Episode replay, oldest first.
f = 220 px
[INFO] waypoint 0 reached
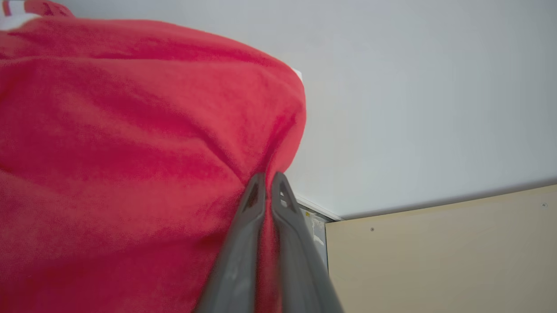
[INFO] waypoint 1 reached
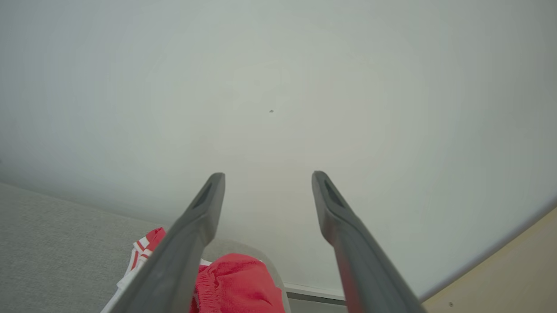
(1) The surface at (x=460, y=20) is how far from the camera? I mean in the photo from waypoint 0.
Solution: 27.7 cm
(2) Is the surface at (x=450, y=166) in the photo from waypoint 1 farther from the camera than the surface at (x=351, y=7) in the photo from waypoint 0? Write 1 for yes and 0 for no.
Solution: 1
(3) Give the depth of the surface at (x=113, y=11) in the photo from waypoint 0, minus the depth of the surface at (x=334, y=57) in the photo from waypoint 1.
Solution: -8.0 cm
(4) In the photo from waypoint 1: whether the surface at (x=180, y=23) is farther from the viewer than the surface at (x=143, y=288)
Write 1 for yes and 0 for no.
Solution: 1
